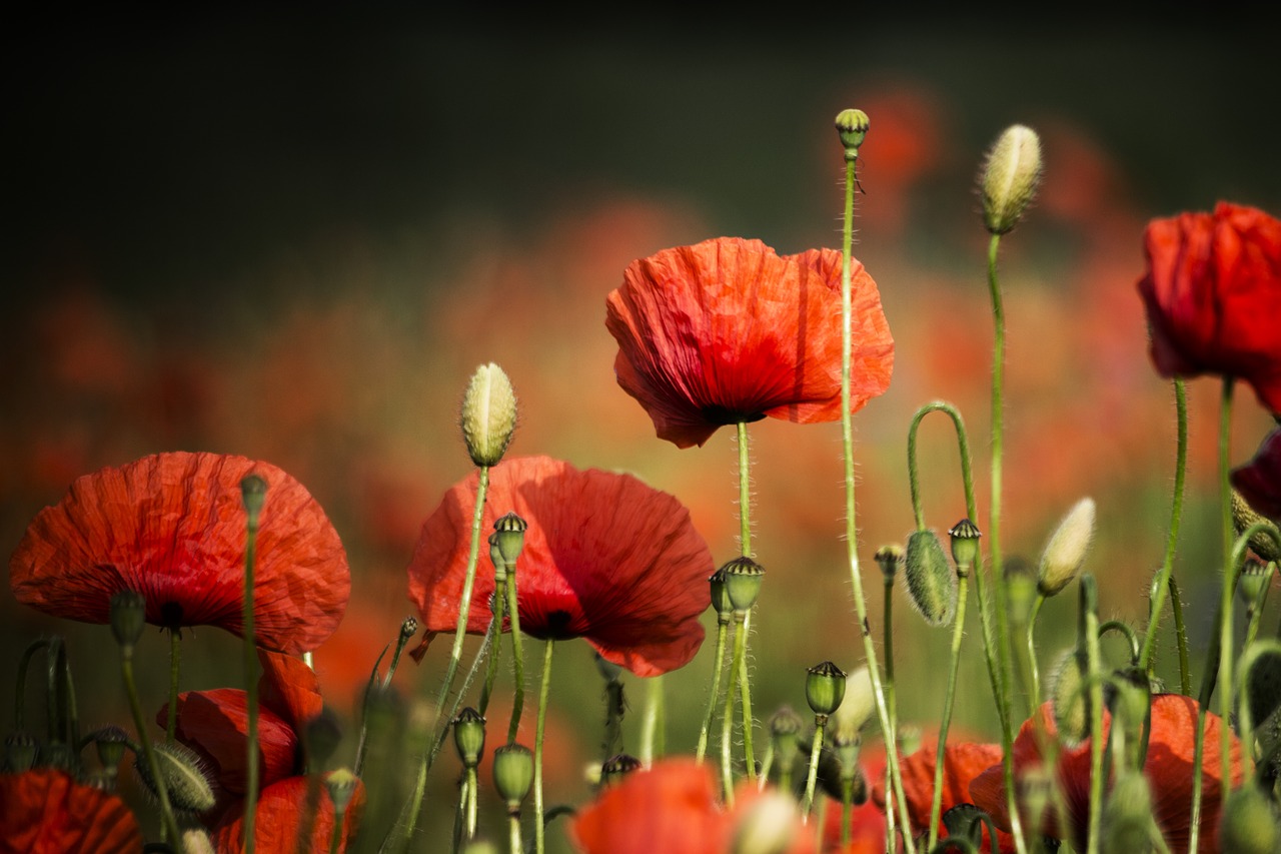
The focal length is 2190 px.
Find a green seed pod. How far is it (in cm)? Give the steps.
Pixel: (1010, 178)
Edge pixels: (996, 233), (1023, 126)
Size in pixels = sqrt((1023 - 996)^2 + (233 - 126)^2) = 110 px
True size: about 2.2 cm
Distance from the camera = focal length * true size / size in pixels = 2190 * 2.2 / 110 = 43.8 cm
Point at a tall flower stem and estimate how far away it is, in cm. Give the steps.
Pixel: (852, 519)
Edge pixels: (847, 154), (909, 852)
Size in pixels = sqrt((909 - 847)^2 + (852 - 154)^2) = 701 px
True size: about 14.2 cm
Distance from the camera = focal length * true size / size in pixels = 2190 * 14.2 / 701 = 44.4 cm
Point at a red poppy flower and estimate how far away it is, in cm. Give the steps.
Pixel: (186, 549)
Edge pixels: (24, 537), (344, 565)
Size in pixels = sqrt((344 - 24)^2 + (565 - 537)^2) = 321 px
True size: about 6.8 cm
Distance from the camera = focal length * true size / size in pixels = 2190 * 6.8 / 321 = 46.4 cm
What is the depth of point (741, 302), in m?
0.496
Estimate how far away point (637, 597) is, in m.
0.496
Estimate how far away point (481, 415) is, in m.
0.454
